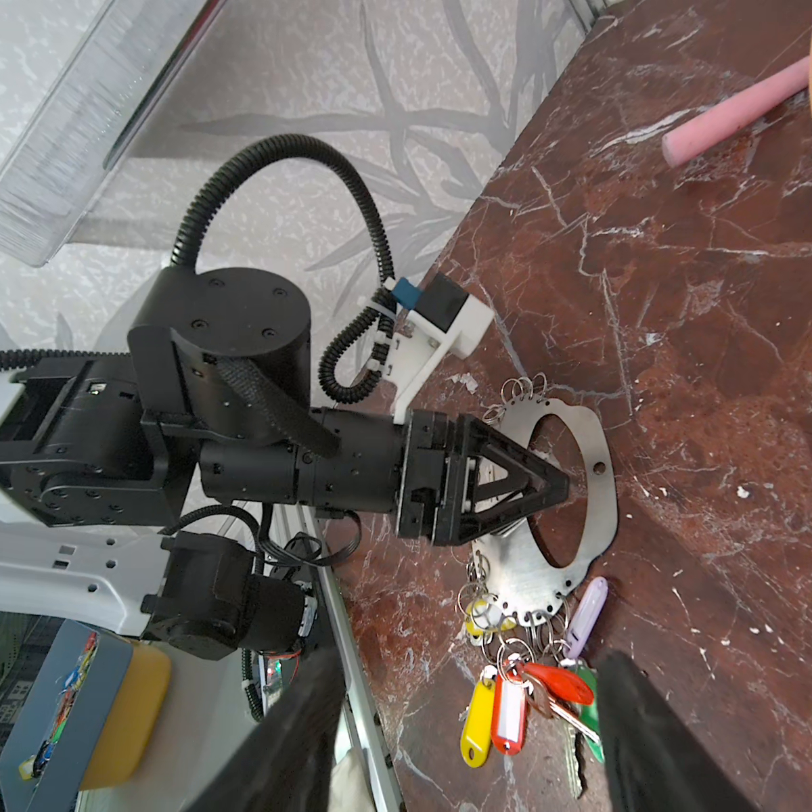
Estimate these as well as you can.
Query: how much further forward from the fingertips to the keys
Answer in meters. Tell me briefly.
Result: Approx. 0.116 m.
Query: side-to-side offset of the keys from fingertips
Answer in meters. Tell me briefly.
Result: Probably 0.032 m right.
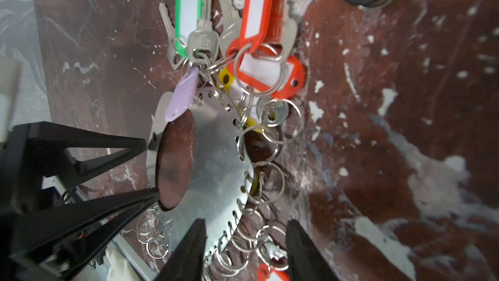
Query: how much further forward from the fingertips to the keys at x=242, y=42
Answer in meters. Tell me briefly.
Result: Approx. 0.051 m.
Query: side-to-side offset of the keys at x=242, y=42 from fingertips
Answer in meters. Tell me briefly.
Result: Probably 0.001 m right.
